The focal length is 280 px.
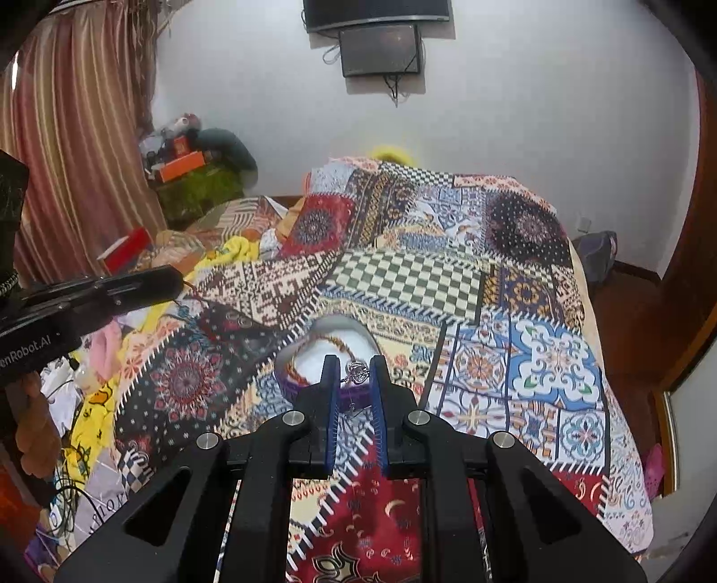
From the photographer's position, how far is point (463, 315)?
1.073 feet

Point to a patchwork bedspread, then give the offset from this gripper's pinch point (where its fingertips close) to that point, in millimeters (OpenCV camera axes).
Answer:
[448,278], offset (136, -61, 237)

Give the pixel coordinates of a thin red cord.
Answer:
(191, 286)

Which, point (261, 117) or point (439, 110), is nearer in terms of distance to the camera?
point (439, 110)

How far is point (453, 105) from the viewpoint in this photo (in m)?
1.074

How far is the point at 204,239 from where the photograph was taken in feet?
3.329

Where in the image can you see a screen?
(381, 49)

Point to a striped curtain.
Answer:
(67, 134)

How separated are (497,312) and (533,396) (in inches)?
5.04

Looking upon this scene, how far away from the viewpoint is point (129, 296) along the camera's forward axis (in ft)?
0.338

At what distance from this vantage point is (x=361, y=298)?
35.7 cm

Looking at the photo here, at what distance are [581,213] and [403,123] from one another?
1.153 metres

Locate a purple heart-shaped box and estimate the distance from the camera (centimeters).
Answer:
[334,321], 28.2 centimeters

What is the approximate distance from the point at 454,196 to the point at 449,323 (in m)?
0.559

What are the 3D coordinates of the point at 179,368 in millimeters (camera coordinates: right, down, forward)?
(-202, 86, 279)

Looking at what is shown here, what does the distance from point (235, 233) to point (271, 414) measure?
36.90 inches

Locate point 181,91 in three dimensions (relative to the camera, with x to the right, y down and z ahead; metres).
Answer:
(-1.230, -1.499, 1.323)

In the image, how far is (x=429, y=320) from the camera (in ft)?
1.062

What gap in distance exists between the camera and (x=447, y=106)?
3.573 ft

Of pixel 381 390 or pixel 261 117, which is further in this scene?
pixel 261 117

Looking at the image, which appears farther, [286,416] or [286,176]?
[286,176]

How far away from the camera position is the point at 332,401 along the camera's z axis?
8.9 cm
